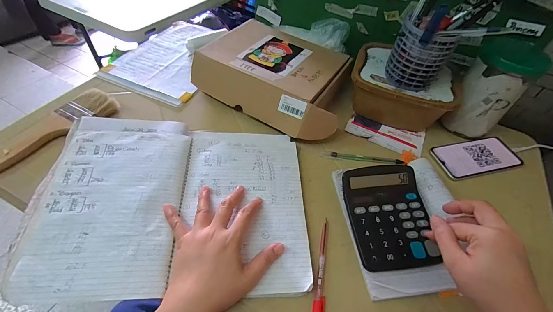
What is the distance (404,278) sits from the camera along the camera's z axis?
350 millimetres

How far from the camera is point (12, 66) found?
1.615 m

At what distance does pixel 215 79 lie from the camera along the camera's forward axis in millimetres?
524

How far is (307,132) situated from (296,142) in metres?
0.033

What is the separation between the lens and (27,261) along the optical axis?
32.7cm

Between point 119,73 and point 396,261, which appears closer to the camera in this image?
point 396,261

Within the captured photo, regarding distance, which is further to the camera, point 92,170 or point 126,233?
point 92,170

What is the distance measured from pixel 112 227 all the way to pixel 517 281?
17.91 inches

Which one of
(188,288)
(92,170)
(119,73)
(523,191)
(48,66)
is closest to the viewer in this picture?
(188,288)

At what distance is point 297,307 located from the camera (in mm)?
331

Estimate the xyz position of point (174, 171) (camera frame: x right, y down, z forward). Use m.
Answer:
(-0.156, 0.023, 0.414)

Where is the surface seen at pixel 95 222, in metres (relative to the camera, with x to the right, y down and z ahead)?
(-0.238, 0.087, 0.355)

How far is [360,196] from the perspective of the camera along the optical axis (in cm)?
40.4

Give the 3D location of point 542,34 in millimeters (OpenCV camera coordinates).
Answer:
(454, -208, 461)

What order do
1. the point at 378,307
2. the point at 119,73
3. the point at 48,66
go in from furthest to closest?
the point at 48,66
the point at 119,73
the point at 378,307

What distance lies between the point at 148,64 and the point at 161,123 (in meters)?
0.229

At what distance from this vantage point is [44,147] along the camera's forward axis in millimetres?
443

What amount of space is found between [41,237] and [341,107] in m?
0.532

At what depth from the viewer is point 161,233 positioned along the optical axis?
356 millimetres

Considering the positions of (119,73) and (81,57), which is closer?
(119,73)

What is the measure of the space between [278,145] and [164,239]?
0.233 metres

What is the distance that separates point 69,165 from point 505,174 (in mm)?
754

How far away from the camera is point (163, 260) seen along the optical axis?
33.7 centimetres
